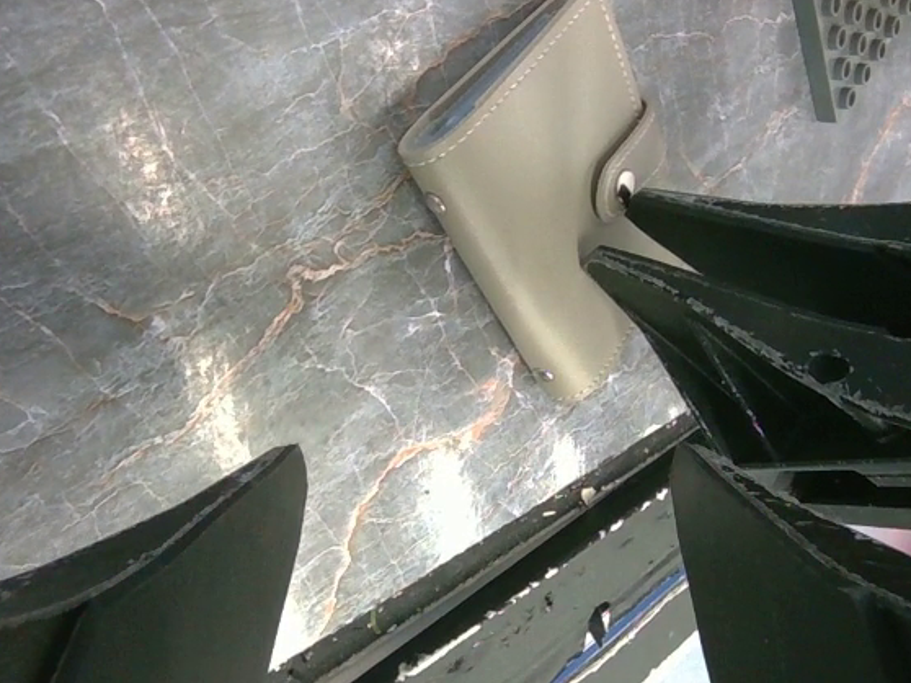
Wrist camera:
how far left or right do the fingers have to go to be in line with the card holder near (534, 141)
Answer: Right 1.3 cm.
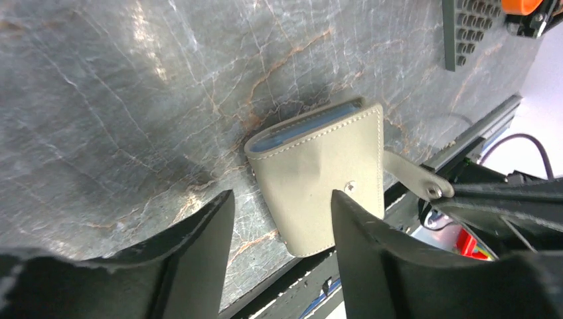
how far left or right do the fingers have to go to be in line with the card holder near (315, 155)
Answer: Right 1.8 cm.
